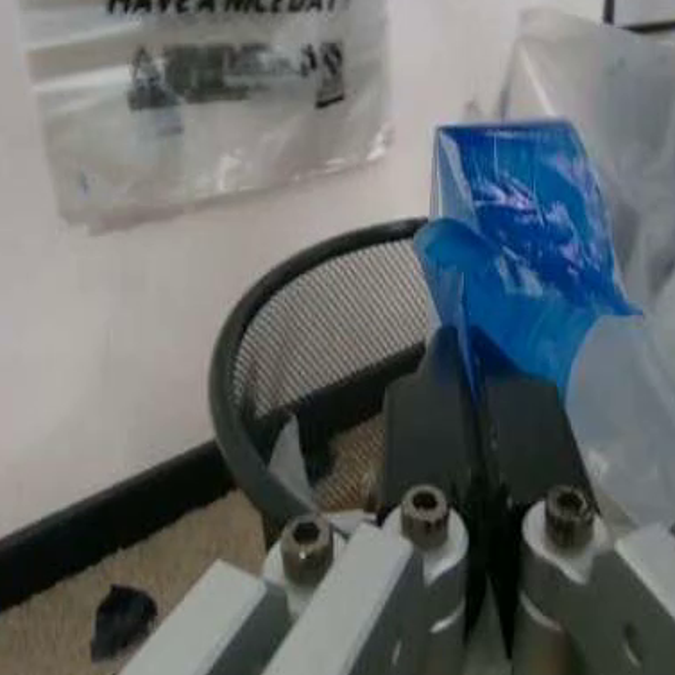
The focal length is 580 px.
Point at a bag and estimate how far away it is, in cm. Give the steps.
Pixel: (208, 61)
Edges: (33, 78), (385, 69)
Span in pixels = √((385 − 33)² + (78 − 69)²) = 352 px
Actual span ≈ 29.7 cm
Distance from the camera = focal length × actual span / span in pixels = 580 × 29.7 / 352 = 48.9 cm
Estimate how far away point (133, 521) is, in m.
0.534
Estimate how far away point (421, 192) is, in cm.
64.5
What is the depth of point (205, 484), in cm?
57.0
